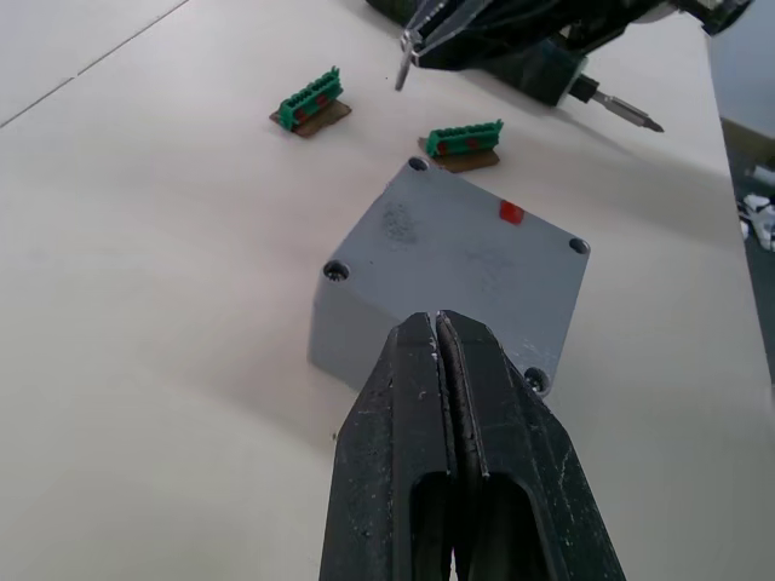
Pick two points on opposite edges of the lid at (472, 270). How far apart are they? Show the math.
Physical span ~ 7.3 cm
Opposite edges: (362, 216), (570, 318)
Span in pixels = sqrt((570 - 362)**2 + (318 - 216)**2) = 232 px
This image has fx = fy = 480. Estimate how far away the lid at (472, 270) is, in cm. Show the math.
Depth = focal length * physical span / span in pixels = 480 * 7.3 / 232 = 15.1 cm
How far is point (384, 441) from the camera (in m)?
0.06
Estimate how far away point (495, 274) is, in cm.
15.3
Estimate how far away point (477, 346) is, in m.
0.07
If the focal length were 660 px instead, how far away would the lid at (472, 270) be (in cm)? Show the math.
Depth = focal length * physical span / span in pixels = 660 * 7.3 / 232 = 20.8 cm
